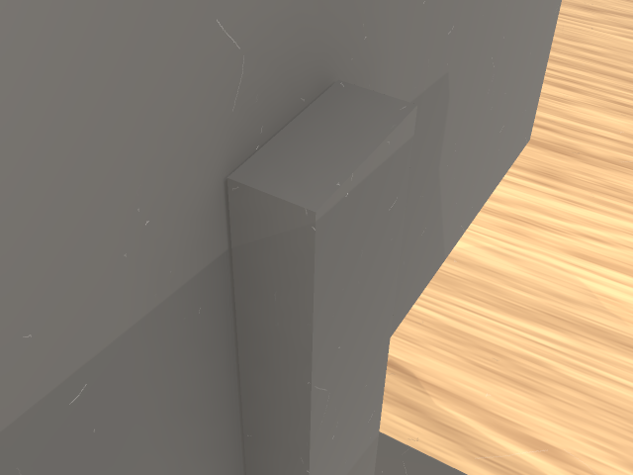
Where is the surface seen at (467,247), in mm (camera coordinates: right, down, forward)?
(111, 8, 604)

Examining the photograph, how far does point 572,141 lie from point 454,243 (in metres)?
0.321

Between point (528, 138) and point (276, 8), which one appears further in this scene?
point (528, 138)

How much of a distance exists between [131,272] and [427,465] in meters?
0.314

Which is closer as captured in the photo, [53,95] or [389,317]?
[53,95]

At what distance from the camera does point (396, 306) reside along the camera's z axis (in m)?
0.382

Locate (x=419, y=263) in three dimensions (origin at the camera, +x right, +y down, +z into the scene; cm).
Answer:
(4.9, 1.3, 39.3)

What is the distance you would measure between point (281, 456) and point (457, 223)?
203 mm

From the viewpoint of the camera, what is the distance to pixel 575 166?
0.684 meters

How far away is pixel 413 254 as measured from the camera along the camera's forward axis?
1.239ft

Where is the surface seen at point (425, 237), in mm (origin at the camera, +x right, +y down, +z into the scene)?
(51, 0, 385)

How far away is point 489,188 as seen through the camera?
0.468 metres

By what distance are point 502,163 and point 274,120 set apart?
0.290 m

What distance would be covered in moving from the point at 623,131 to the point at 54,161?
666mm

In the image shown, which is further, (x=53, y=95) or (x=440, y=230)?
(x=440, y=230)

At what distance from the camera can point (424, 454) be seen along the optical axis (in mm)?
457

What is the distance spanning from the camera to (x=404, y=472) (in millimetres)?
448

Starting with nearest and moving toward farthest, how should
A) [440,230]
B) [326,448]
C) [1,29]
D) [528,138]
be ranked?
[1,29]
[326,448]
[440,230]
[528,138]

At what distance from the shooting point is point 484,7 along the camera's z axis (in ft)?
1.108

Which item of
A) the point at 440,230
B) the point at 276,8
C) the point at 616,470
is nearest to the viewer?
the point at 276,8

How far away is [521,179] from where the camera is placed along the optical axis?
66.9 centimetres

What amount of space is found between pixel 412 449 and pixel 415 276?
0.119m

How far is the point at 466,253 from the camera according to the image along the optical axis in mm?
599
